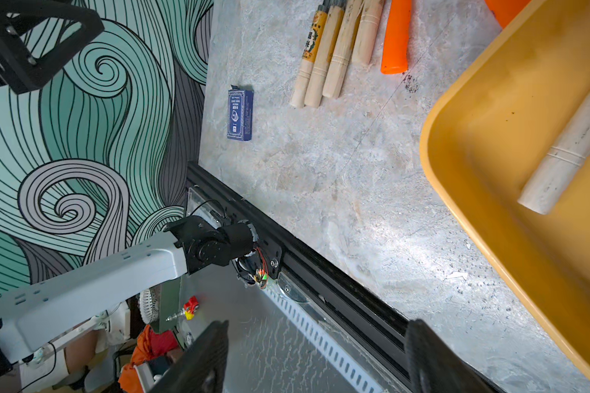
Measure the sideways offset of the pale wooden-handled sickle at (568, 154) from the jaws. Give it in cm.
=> My estimate is 20.4 centimeters to the right.
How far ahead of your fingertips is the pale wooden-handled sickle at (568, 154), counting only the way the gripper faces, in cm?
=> 13.4 centimeters more.
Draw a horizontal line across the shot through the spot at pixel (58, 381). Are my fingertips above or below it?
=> The fingertips appear above the spot at pixel (58, 381) in the shot.
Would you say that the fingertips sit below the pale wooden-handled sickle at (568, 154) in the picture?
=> Yes.
